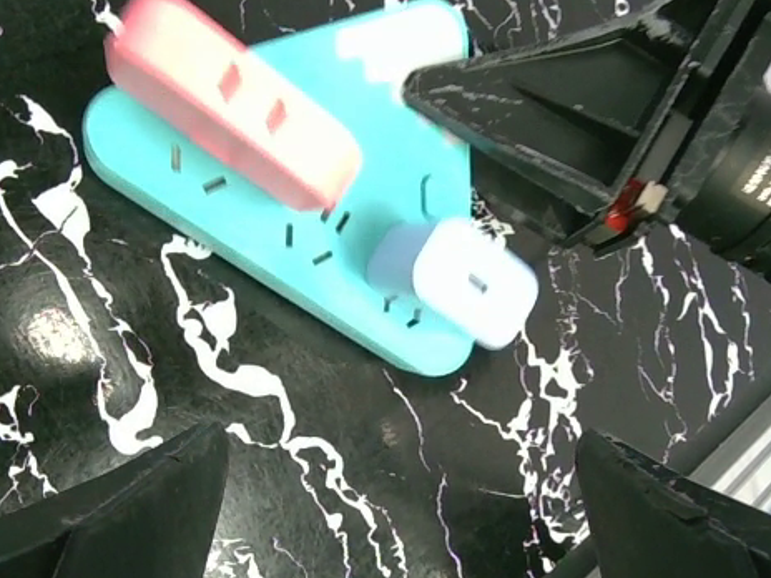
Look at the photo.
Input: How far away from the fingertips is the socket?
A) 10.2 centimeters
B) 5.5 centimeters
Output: A) 10.2 centimeters
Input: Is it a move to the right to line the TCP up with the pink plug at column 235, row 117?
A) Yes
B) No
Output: B) No
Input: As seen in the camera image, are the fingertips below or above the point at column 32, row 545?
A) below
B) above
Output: B) above
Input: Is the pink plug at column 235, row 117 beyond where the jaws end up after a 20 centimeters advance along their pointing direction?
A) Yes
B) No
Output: B) No
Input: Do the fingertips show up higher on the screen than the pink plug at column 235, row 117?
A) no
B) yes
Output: A) no
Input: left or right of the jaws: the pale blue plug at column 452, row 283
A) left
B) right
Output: B) right
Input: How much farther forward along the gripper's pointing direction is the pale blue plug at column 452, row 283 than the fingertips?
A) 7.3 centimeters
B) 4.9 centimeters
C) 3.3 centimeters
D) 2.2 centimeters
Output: A) 7.3 centimeters
